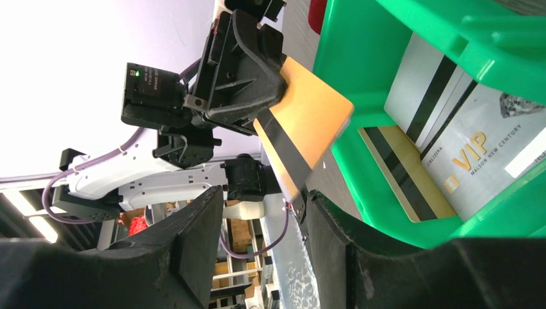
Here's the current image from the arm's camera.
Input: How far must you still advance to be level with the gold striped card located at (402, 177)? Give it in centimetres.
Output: 3.1 centimeters
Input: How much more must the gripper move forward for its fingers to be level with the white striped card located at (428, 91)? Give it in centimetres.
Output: 7.6 centimeters
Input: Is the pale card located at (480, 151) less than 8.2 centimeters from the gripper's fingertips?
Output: no
